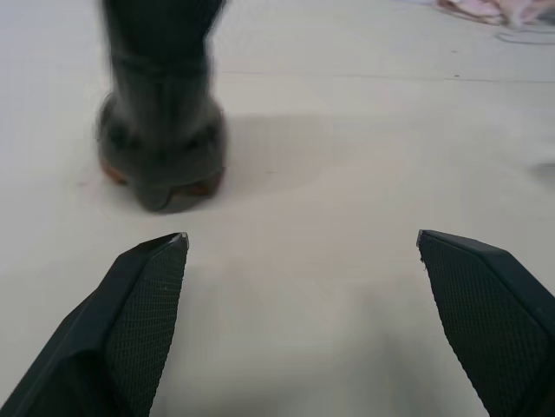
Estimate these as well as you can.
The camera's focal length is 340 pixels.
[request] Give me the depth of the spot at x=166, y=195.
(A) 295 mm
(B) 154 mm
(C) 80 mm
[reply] (B) 154 mm
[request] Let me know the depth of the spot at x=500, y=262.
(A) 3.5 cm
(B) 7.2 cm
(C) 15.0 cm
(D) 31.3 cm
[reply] (B) 7.2 cm
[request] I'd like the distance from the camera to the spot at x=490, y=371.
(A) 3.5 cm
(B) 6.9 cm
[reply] (B) 6.9 cm
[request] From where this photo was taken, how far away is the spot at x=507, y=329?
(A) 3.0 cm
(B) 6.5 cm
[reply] (B) 6.5 cm
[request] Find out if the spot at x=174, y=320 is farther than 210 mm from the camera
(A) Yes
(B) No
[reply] (B) No
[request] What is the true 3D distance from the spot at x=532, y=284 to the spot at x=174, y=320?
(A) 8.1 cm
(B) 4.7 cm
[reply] (A) 8.1 cm
